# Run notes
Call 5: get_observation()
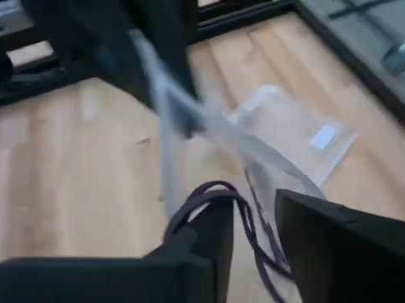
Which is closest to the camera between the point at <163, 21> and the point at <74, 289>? the point at <74, 289>
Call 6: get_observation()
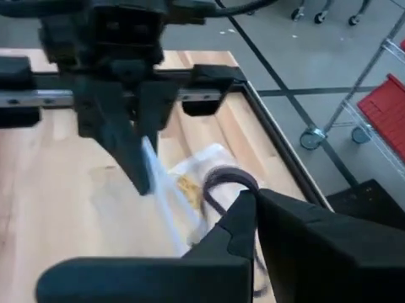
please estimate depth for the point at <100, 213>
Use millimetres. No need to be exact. around 418 mm
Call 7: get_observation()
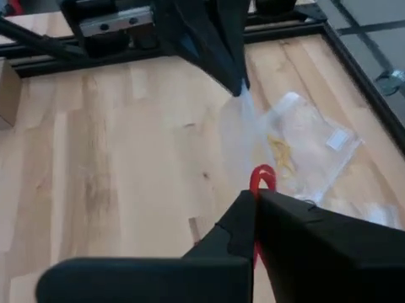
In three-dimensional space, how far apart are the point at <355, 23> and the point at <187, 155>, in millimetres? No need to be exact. around 1893 mm
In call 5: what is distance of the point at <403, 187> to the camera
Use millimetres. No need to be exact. around 292 mm
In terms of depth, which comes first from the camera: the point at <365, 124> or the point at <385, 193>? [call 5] the point at <385, 193>
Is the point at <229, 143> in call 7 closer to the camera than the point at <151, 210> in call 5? no
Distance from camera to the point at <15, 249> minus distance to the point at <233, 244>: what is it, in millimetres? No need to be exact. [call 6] around 307 mm
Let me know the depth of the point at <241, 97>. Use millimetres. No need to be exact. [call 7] around 182 mm
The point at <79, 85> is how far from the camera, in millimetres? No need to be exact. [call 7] around 509 mm
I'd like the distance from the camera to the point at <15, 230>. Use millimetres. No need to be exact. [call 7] around 379 mm
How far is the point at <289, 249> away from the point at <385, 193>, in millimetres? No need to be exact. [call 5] around 274 mm
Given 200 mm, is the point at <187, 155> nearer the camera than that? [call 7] no
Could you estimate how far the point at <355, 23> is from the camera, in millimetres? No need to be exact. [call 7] around 1740 mm
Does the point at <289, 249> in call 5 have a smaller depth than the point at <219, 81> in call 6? yes
